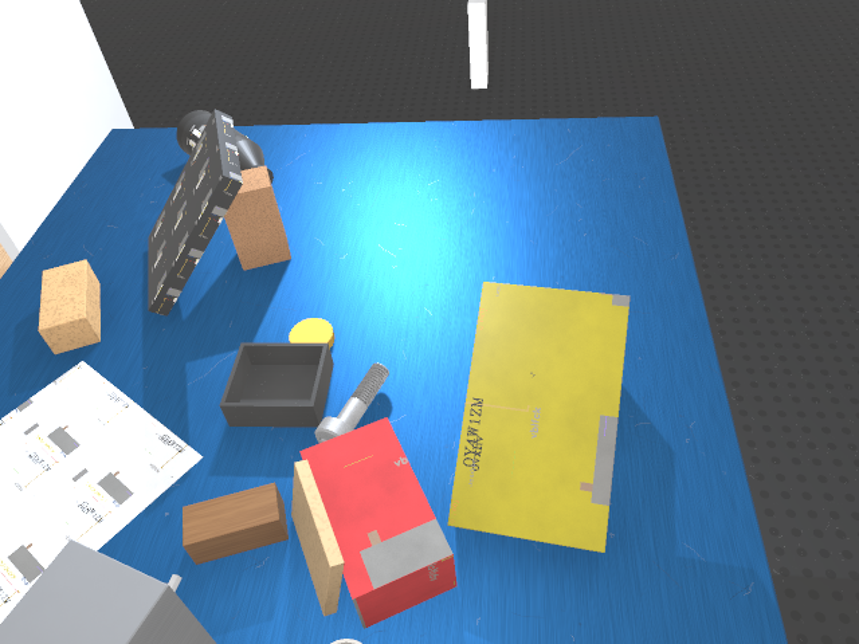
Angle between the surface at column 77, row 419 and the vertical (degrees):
90
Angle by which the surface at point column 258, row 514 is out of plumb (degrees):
90
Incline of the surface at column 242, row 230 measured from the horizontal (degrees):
90
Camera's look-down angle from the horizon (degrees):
46
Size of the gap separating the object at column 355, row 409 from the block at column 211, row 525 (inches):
2.4
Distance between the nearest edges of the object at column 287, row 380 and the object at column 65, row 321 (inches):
7.2
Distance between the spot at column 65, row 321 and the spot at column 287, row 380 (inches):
10.0
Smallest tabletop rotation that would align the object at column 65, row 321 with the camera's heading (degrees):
14
